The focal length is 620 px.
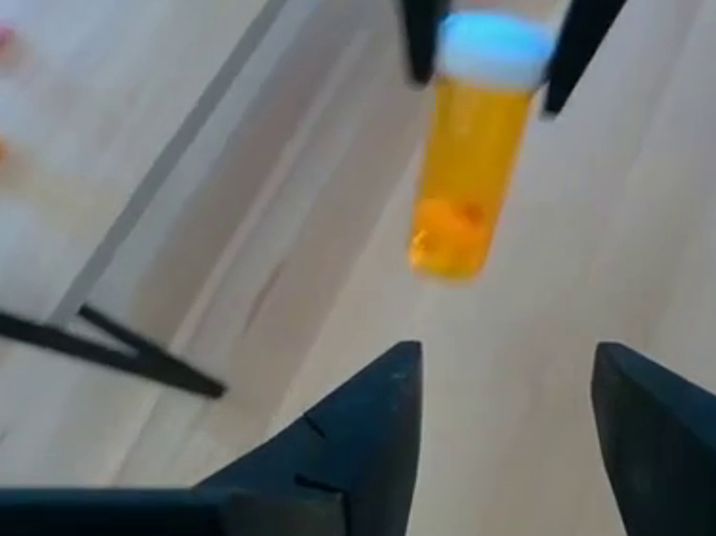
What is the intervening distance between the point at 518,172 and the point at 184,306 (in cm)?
24.7

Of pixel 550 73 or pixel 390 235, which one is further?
pixel 390 235

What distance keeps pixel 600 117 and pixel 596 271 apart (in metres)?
0.110

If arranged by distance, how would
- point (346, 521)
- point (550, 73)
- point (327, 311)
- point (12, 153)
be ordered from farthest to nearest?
1. point (327, 311)
2. point (12, 153)
3. point (550, 73)
4. point (346, 521)

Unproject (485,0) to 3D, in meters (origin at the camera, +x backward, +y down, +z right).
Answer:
(-0.458, -0.202, 0.097)

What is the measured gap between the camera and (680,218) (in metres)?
0.353

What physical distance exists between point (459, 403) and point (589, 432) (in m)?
0.076

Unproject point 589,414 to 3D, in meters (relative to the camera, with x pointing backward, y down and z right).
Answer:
(-0.333, 0.083, 0.130)

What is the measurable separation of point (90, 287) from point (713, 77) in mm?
385

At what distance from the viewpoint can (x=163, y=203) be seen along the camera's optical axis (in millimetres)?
488

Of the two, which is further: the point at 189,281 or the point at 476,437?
the point at 189,281

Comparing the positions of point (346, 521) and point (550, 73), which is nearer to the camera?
point (346, 521)

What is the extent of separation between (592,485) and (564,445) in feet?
0.084

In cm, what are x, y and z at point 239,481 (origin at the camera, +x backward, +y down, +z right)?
(-6.3, 2.1, -1.1)

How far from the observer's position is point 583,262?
14.37 inches

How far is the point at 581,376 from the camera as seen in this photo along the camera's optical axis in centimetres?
34.2

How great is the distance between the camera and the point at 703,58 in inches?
15.14

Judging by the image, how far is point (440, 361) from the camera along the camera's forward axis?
1.225 ft

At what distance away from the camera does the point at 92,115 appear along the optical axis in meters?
0.324

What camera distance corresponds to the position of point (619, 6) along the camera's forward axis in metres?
0.120

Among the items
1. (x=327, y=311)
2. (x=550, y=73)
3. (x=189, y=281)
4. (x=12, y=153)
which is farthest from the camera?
(x=189, y=281)

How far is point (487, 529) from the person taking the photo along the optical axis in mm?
331

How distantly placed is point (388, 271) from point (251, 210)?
118mm
